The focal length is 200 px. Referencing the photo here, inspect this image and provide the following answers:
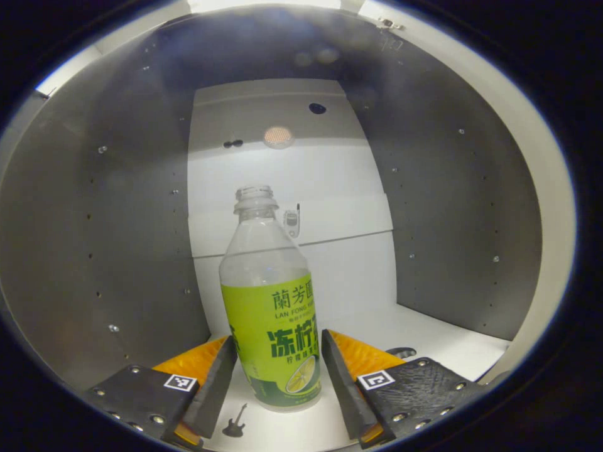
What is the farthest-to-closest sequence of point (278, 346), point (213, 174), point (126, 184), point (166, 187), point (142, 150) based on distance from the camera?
point (213, 174) → point (166, 187) → point (142, 150) → point (126, 184) → point (278, 346)

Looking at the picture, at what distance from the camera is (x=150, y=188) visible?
0.190 meters

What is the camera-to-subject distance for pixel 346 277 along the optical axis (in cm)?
35.1

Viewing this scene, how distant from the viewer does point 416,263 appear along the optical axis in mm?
307

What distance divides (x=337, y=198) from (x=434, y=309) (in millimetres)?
284

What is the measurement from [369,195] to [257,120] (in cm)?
28.5

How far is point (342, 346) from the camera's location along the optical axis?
0.114m

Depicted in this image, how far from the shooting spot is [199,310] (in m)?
0.278

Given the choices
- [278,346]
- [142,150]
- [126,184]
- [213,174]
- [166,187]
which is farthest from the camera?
[213,174]

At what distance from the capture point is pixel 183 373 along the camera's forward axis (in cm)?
7.0

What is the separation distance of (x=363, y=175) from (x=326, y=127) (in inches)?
5.59

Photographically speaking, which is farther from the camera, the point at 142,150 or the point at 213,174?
the point at 213,174

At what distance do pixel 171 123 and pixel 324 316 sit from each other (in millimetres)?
474

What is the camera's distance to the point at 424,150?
242 millimetres

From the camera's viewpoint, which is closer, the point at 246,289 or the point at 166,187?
the point at 246,289

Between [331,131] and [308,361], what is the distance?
1.431 ft

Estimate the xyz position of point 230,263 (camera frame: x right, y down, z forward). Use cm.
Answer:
(-4.6, 2.9, 12.4)

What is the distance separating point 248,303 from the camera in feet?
0.367

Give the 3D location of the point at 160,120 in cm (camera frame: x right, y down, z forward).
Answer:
(-20.1, -18.4, 20.4)

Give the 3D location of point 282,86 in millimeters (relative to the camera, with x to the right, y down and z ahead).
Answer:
(-31, -390, 384)

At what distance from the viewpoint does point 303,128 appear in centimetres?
37.3

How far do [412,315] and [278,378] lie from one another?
293 mm
